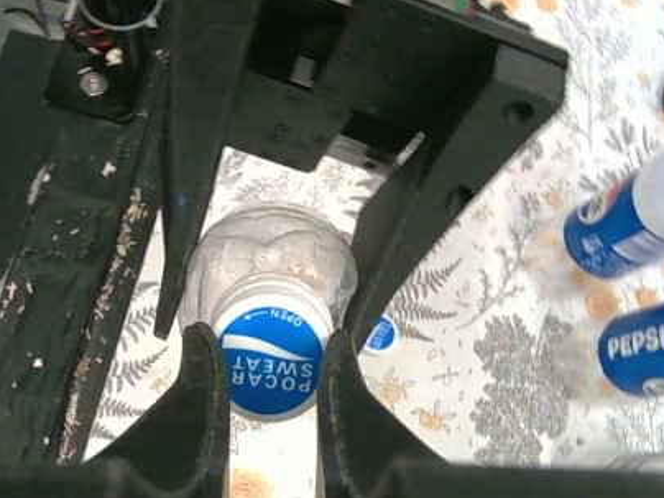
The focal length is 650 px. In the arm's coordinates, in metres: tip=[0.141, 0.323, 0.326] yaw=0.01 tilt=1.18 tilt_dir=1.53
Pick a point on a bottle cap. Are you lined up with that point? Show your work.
Bottle cap: at (275, 324)
Where the gripper would land if lowered vertically: (282, 348)
Error right in the picture ≈ -0.003 m
Error up in the picture ≈ 0.004 m
Picture right, in the arm's axes = (cos(yaw), sin(yaw)) = (cos(0.01), sin(0.01)) = (1.000, 0.010)
Picture up, in the arm's axes = (-sin(yaw), cos(yaw)) = (-0.010, 1.000)
Move = error right × picture right + error up × picture up = -0.003 × (1.000, 0.010) + 0.004 × (-0.010, 1.000) = (-0.003, 0.004) m
Target = tip + move = (0.141, 0.323) + (-0.003, 0.004) = (0.138, 0.327) m
Length of the move = √((-0.003)² + 0.004²) = 0.005 m
Lined up (within 0.02 m)? 0.005 < 0.02, so yes
